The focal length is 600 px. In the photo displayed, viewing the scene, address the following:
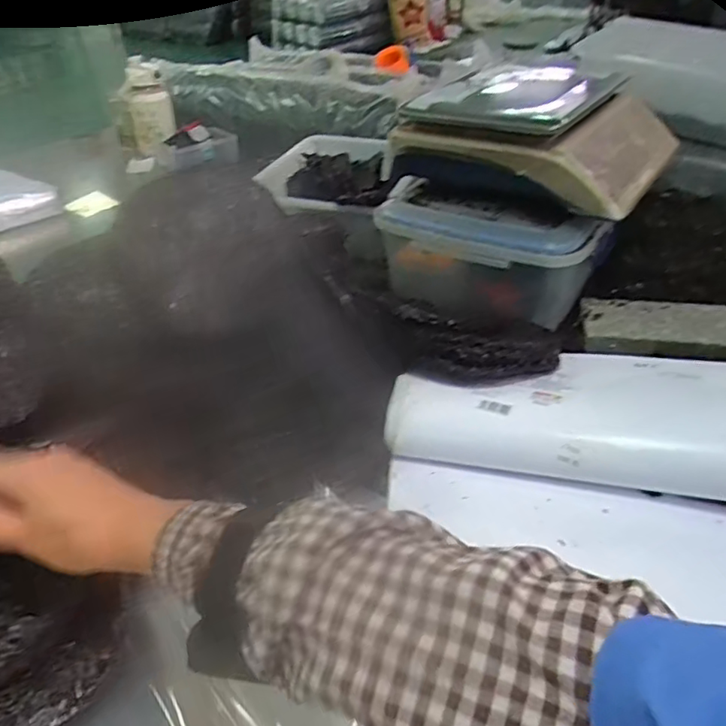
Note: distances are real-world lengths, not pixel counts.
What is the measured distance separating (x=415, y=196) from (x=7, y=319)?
564mm

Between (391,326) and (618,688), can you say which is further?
(391,326)

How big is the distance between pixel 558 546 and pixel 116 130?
4.993ft

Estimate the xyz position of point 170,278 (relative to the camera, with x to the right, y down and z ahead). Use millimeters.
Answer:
(-215, -94, 673)

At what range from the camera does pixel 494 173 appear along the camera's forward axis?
808mm

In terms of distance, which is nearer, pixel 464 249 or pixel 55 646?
pixel 55 646

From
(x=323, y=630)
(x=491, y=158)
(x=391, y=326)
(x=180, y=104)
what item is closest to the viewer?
(x=323, y=630)

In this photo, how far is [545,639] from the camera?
0.237 metres

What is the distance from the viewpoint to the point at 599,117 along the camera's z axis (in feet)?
2.741

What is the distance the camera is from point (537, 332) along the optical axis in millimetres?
750

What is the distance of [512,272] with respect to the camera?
2.596 ft

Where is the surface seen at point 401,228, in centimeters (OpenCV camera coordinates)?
(5.4, -18.6, 83.7)

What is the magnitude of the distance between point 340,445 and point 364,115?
930 millimetres

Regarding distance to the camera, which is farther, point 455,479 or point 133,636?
point 455,479

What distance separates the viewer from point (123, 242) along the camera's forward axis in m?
0.671

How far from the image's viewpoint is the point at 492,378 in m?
0.663

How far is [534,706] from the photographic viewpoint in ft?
0.753

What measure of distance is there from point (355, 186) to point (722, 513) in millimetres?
751

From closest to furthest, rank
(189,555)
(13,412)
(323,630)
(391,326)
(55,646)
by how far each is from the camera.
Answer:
(323,630)
(189,555)
(55,646)
(13,412)
(391,326)

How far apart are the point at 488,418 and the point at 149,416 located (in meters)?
0.362

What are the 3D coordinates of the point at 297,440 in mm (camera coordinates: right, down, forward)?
(-70, 83, 646)

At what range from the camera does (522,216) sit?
817 mm

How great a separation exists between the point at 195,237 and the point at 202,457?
247 millimetres
